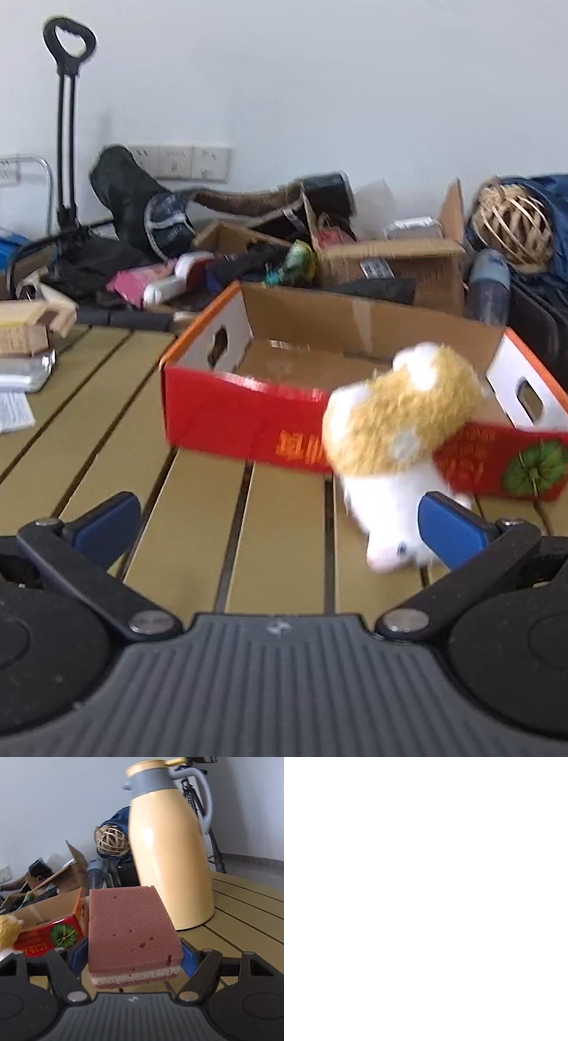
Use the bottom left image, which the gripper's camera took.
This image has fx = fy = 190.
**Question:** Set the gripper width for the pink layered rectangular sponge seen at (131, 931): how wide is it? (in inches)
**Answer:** 2.4 inches

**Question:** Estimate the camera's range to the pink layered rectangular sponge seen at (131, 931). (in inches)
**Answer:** 5.2 inches

